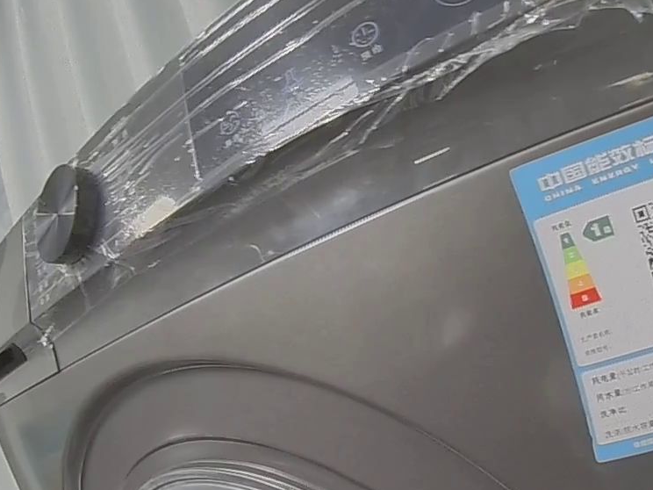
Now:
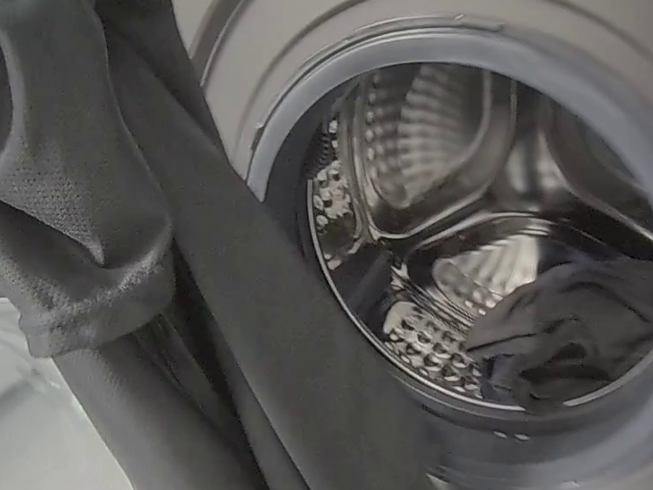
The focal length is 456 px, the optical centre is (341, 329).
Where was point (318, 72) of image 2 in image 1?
[174, 486]
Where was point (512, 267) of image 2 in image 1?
out of view
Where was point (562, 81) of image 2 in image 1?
out of view
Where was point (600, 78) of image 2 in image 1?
out of view
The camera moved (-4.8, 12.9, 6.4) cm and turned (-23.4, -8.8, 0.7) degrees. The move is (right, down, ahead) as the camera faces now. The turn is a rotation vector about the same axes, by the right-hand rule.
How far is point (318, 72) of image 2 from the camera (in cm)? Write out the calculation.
Same point in image 1: (174, 486)
Lens distortion: too large to triangulate
Depth ≈ 24.0 cm
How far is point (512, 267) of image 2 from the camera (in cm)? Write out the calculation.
Same point in image 1: out of view, so can't triangulate
Depth ≈ 57.1 cm
